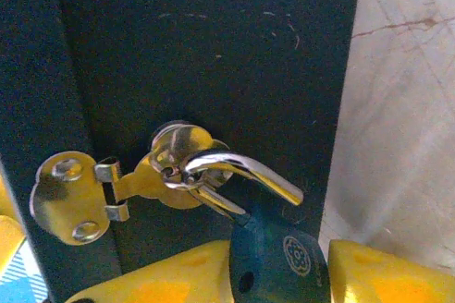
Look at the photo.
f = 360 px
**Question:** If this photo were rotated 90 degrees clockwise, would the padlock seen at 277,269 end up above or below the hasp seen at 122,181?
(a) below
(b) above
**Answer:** a

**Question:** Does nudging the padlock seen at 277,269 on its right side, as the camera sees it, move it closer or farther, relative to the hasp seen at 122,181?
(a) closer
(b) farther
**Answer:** a

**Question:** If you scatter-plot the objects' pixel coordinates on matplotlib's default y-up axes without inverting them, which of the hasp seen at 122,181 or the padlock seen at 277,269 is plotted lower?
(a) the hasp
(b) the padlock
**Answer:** a

